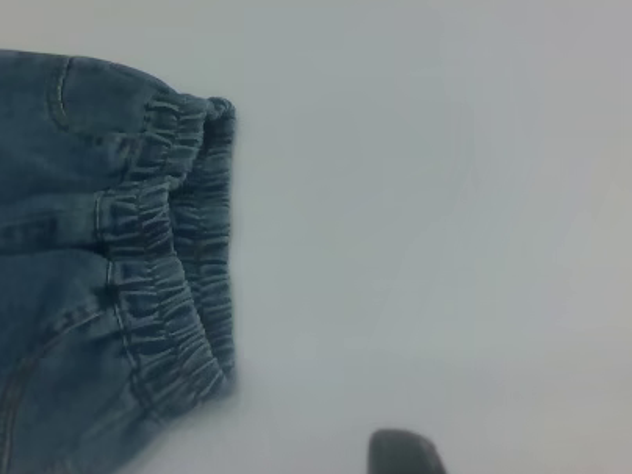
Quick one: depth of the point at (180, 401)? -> 0.486 m
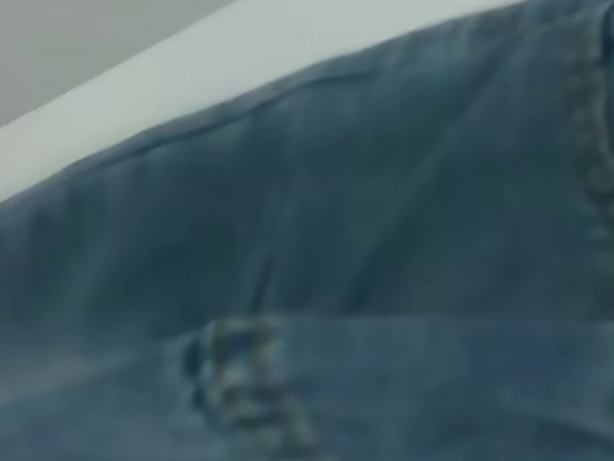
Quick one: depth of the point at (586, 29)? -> 0.284 m
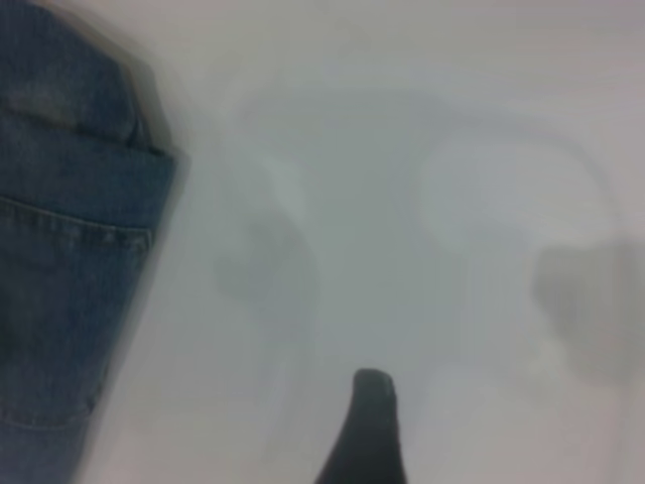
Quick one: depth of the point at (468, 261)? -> 0.288 m
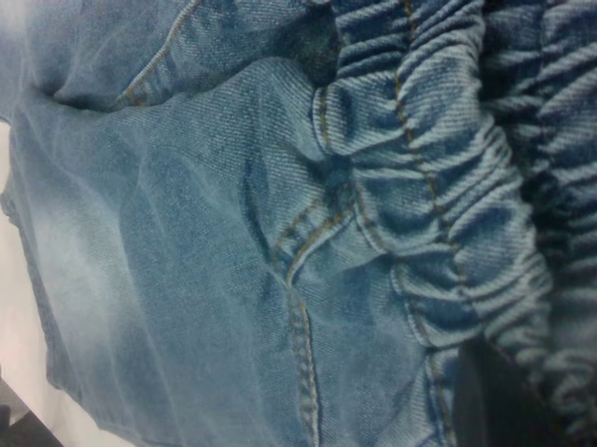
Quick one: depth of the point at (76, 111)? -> 0.294 m
